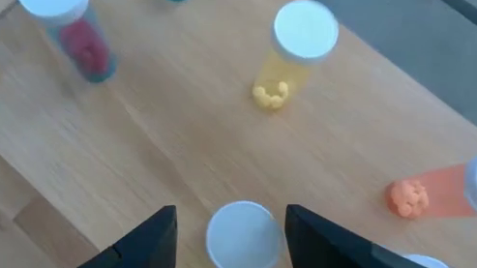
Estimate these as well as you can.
Are my fingertips within 0.045 meters of the yellow bottle @ x=304, y=37? -> No
How much up or down, in end-effector terms, separates the jaws' aim from the red-filled bottle @ x=59, y=7 (meters)? -> up: 0.070
how much left or right till im lined up with the red-filled bottle @ x=59, y=7
In meters, please. -> left: 0.068
How far ahead of your fingertips is the red-filled bottle @ x=59, y=7, counting only the way the gripper faces (meters)? -> 0.039
